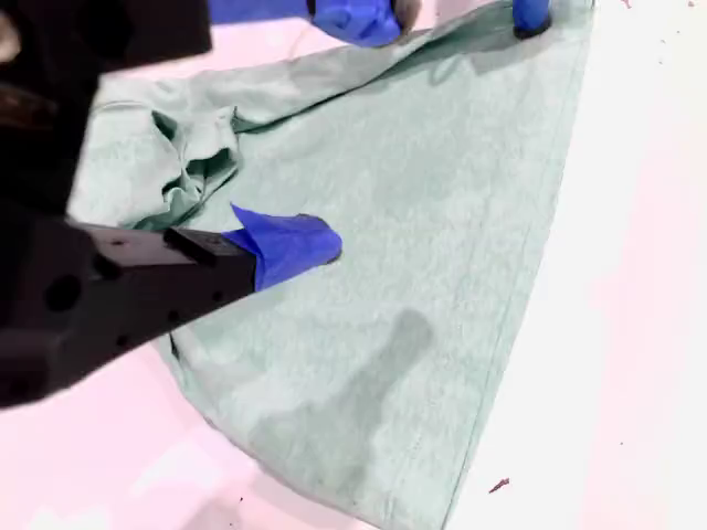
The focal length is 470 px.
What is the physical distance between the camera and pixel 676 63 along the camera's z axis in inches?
7.49

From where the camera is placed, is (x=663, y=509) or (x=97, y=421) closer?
(x=663, y=509)

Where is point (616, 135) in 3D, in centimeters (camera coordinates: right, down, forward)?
(9.0, -5.0, 18.3)

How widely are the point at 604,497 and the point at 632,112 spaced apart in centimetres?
14.7

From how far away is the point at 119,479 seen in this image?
0.584 feet

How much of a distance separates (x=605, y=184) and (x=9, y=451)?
0.855 feet

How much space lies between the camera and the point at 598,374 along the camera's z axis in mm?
149

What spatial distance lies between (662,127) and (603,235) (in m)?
0.05

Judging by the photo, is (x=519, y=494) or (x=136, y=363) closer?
(x=519, y=494)

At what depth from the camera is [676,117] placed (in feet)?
0.59

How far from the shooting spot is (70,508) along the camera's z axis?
7.05 inches

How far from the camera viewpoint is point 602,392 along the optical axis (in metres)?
0.15

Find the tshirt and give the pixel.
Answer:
(421,221)

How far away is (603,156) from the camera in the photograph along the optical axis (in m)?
0.18

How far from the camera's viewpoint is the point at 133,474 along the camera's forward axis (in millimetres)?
178

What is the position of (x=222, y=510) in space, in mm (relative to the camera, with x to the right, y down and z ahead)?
(-52, 94, 162)
